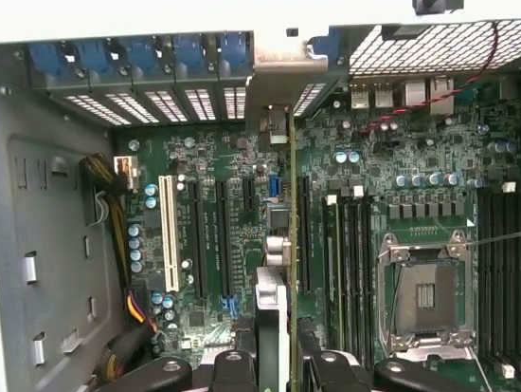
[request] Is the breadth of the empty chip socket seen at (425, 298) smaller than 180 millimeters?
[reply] yep
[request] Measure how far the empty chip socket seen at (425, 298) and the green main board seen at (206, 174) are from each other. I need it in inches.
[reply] 7.8 inches
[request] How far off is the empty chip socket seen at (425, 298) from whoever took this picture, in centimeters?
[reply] 29.6 centimeters
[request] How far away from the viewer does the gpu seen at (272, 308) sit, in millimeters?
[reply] 132 millimeters
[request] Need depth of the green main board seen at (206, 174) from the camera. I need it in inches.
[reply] 11.3 inches
